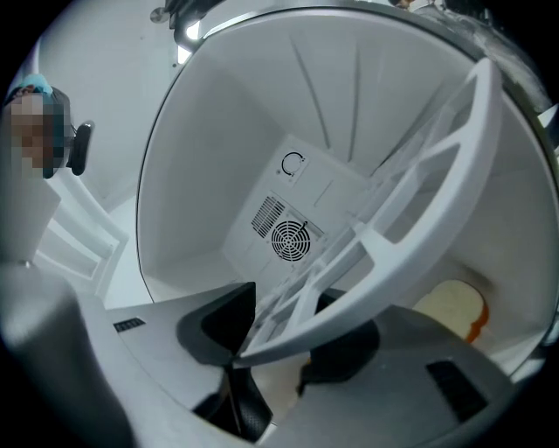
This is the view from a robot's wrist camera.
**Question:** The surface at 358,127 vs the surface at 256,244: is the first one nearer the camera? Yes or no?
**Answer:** Yes.

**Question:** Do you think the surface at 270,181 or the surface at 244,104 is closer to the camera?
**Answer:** Of the surface at 270,181 and the surface at 244,104, the lower depth value goes to the surface at 244,104.

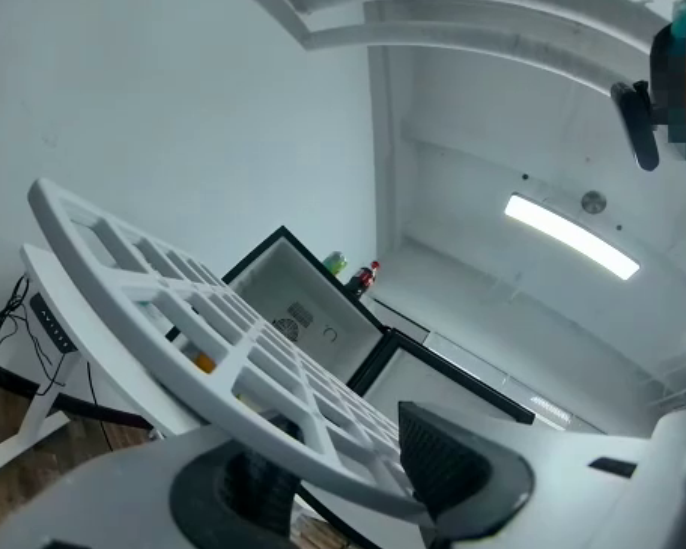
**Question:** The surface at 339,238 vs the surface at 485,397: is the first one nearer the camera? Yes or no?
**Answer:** No.

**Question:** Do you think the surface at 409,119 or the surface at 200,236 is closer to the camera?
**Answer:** Of the surface at 409,119 and the surface at 200,236, the lower depth value goes to the surface at 200,236.

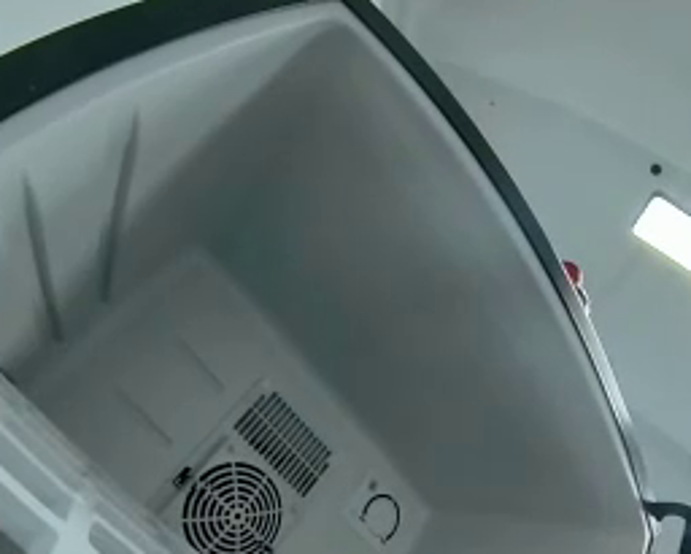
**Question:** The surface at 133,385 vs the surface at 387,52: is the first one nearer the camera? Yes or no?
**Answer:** No.

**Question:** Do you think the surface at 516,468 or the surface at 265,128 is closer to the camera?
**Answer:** Of the surface at 516,468 and the surface at 265,128, the lower depth value goes to the surface at 265,128.

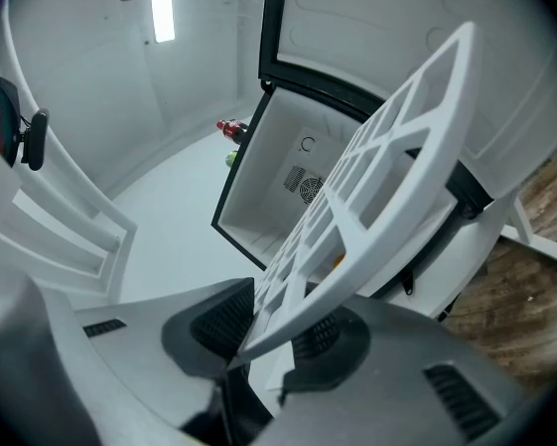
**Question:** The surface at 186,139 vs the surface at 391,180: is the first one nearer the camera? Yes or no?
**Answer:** No.

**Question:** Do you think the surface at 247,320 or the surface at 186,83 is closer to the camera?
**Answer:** Of the surface at 247,320 and the surface at 186,83, the lower depth value goes to the surface at 247,320.

